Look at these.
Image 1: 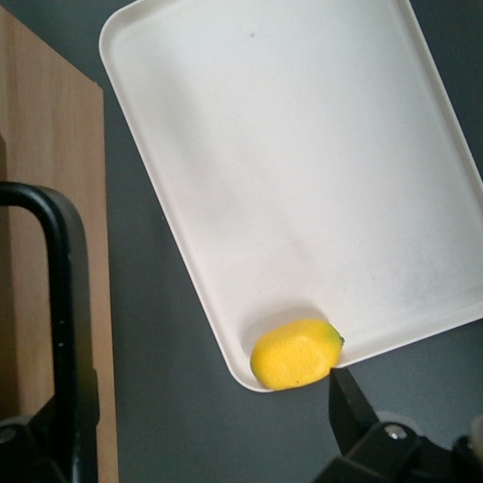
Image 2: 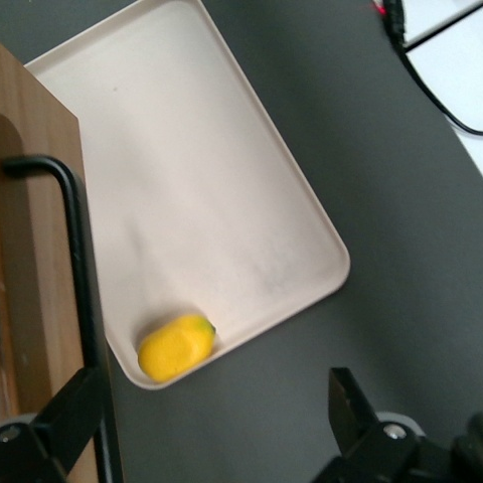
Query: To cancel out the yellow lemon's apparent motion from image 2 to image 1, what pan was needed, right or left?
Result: right
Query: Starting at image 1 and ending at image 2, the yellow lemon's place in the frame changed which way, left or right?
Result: left
